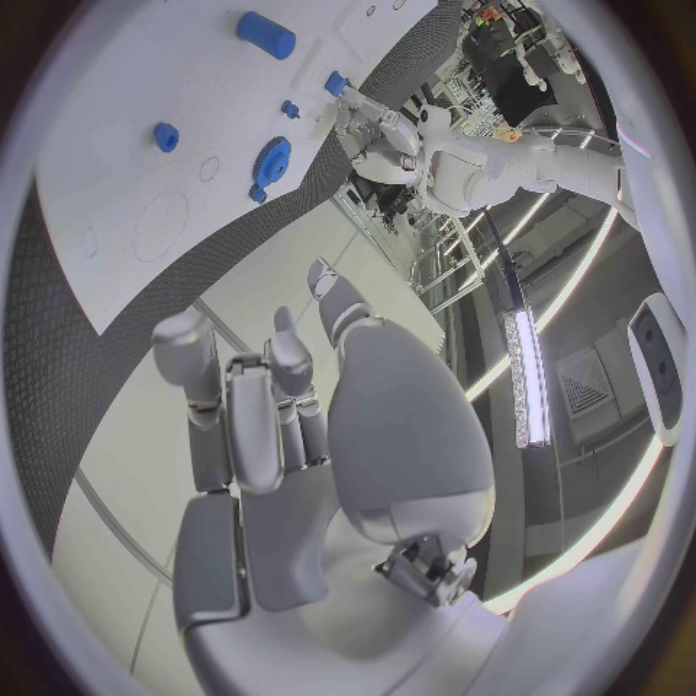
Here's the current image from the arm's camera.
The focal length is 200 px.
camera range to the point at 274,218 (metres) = 0.43
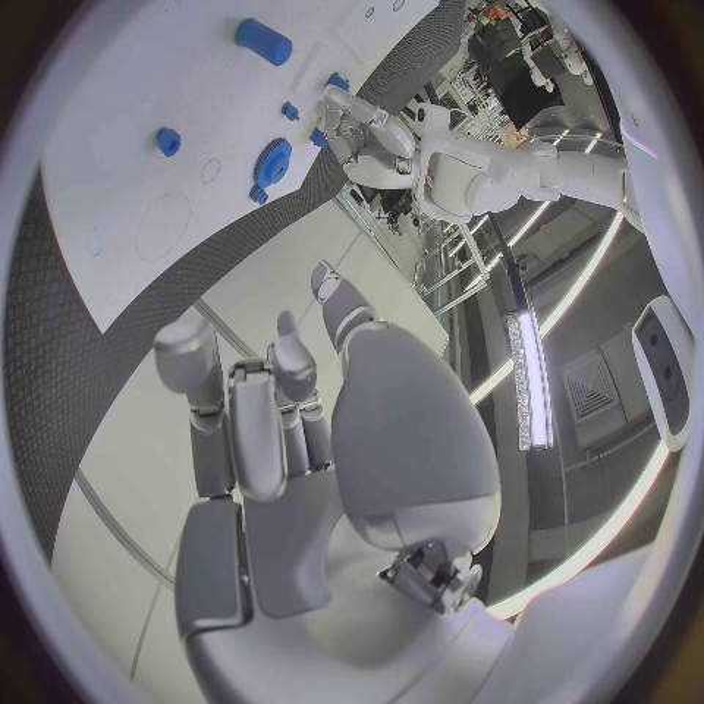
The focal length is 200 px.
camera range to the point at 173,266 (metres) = 0.21
